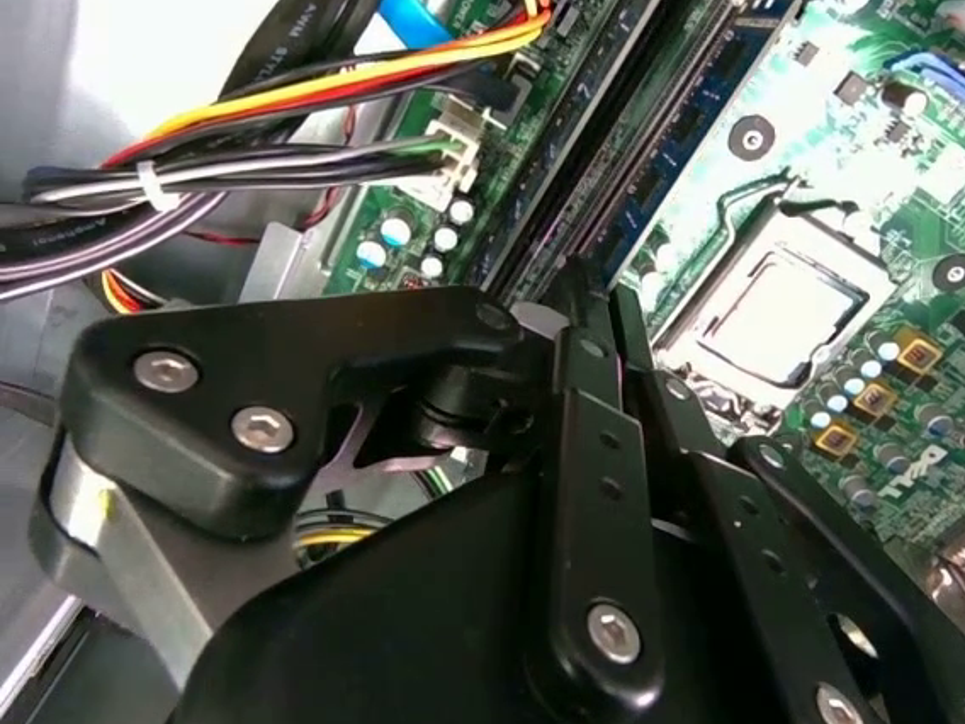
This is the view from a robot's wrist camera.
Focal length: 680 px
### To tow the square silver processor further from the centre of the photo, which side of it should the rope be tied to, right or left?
right

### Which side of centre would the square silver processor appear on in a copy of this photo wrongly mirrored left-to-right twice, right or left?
right

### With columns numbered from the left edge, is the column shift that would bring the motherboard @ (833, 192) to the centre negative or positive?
negative

